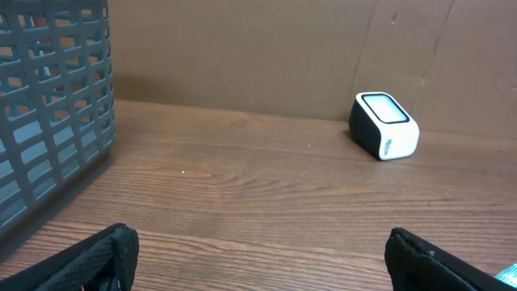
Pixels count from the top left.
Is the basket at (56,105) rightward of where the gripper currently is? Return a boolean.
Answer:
False
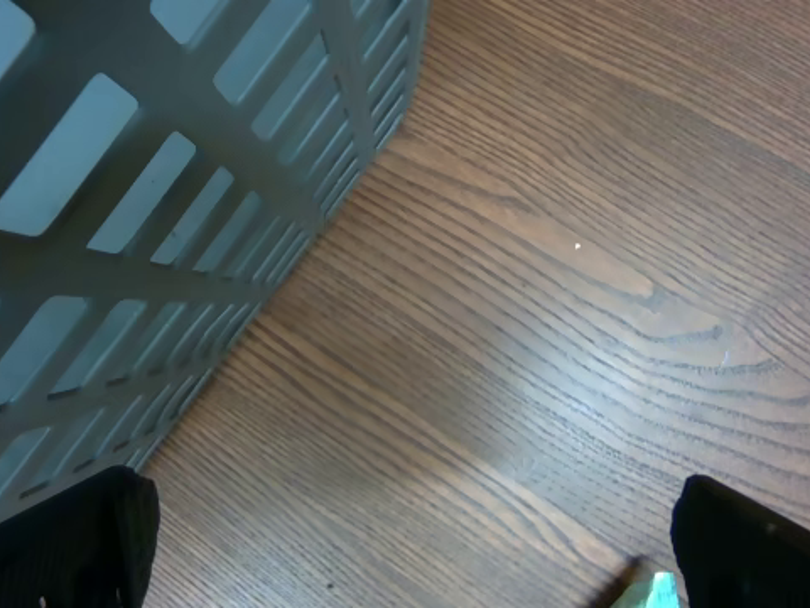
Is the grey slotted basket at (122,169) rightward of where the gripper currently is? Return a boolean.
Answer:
False
